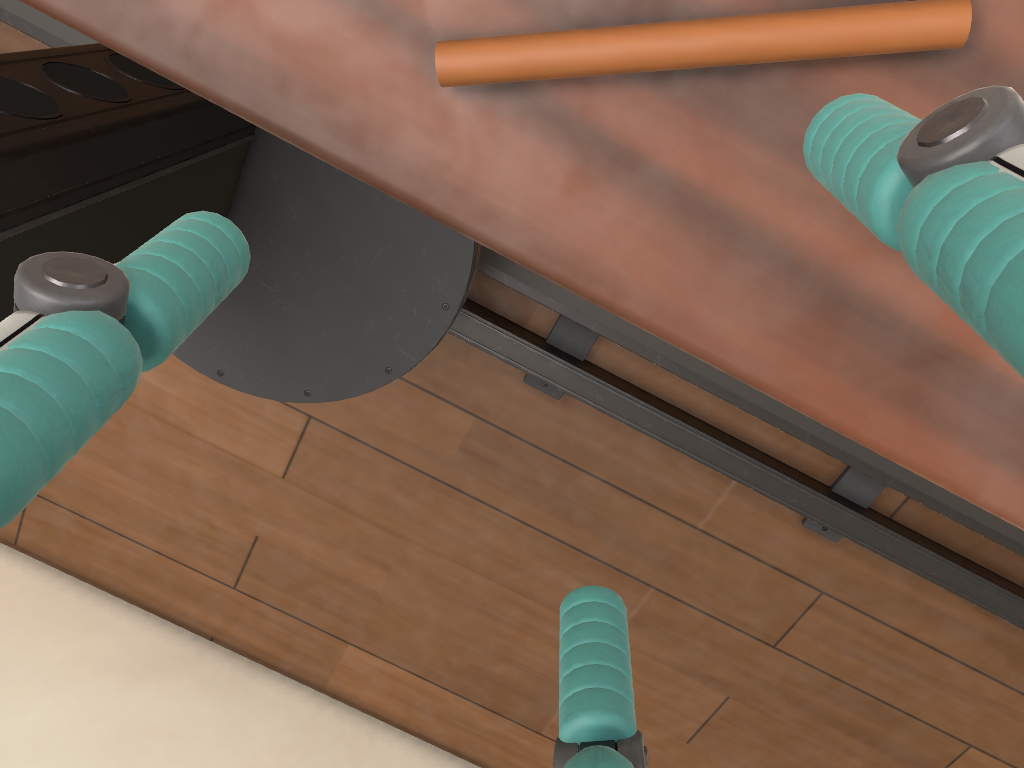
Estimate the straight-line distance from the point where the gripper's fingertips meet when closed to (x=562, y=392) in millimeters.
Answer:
1025

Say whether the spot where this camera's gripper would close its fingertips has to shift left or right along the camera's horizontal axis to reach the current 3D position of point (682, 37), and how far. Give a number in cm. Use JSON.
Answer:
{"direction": "right", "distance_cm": 5.2}

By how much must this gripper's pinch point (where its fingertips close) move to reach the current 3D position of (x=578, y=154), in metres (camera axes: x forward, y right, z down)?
(0.157, 0.019, -0.085)

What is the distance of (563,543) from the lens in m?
1.315

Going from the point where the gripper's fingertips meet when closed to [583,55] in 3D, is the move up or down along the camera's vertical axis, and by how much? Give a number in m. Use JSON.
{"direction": "up", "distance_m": 0.111}

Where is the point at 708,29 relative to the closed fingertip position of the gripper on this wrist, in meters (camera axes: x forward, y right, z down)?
(0.120, 0.061, -0.117)

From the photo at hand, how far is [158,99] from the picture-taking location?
0.662 m

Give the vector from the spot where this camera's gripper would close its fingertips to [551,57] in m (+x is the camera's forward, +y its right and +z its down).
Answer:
(0.129, 0.008, -0.111)

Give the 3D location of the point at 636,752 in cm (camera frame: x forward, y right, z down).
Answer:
(16.4, 2.4, 7.2)

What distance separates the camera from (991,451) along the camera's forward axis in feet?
1.160

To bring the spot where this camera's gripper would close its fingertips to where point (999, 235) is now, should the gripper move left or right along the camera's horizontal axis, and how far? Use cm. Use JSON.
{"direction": "right", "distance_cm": 4.3}

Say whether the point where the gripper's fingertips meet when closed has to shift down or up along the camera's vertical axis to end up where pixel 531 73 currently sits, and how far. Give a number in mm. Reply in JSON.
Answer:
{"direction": "up", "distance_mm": 108}

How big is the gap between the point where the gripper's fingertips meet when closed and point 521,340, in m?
0.968

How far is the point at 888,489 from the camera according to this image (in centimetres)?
120.0

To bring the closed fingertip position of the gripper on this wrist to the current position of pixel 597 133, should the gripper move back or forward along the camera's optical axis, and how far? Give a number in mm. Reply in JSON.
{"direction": "forward", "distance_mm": 153}

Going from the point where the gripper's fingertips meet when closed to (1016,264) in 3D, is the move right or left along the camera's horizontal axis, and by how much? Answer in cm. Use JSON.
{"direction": "right", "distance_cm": 4.2}

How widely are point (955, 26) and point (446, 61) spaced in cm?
17.1

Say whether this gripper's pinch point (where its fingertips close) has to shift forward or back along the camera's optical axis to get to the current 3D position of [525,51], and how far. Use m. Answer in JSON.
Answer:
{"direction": "forward", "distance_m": 0.130}
